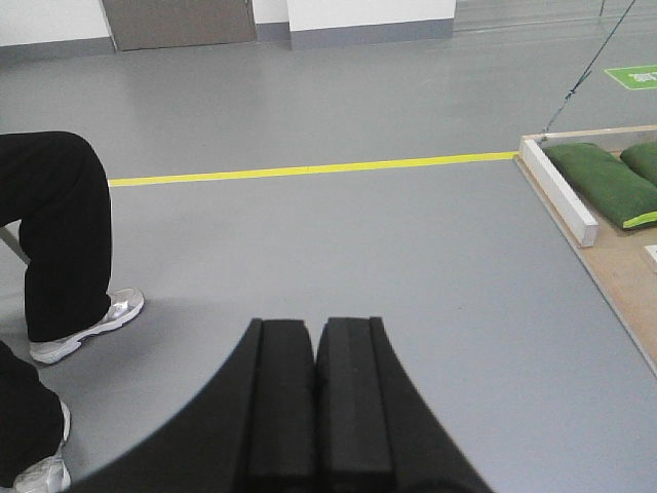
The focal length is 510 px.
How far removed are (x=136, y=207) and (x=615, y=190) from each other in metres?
1.54

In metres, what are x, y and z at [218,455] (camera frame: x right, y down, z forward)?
(-0.016, 0.038, 0.083)

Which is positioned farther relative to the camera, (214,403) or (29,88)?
(29,88)

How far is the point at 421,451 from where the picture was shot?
0.293ft

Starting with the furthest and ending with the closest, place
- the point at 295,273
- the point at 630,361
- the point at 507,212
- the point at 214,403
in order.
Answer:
1. the point at 507,212
2. the point at 295,273
3. the point at 630,361
4. the point at 214,403

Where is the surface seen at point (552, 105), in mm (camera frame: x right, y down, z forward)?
(1000, -506, 2173)

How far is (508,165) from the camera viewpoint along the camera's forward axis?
5.953 feet

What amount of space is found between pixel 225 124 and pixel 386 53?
3.635 ft

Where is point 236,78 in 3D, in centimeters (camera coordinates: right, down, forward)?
(-43.8, -80.0, 279.6)

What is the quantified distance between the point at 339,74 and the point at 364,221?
1.33m

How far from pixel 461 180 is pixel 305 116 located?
2.795ft

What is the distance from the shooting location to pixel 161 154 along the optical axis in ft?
7.03

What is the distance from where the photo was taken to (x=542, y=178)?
64.29 inches

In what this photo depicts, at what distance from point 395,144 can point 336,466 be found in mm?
1998

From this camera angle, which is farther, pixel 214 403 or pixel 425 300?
pixel 425 300

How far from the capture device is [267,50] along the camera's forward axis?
3136mm

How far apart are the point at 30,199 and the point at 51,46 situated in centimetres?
280.1

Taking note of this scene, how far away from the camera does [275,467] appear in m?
0.09

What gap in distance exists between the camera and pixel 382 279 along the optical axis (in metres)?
1.40

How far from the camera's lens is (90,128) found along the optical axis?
2.42m

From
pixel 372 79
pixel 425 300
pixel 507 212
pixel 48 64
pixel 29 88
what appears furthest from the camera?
pixel 48 64

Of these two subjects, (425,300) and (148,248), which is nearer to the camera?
(425,300)

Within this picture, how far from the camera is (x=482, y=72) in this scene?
2.54 m
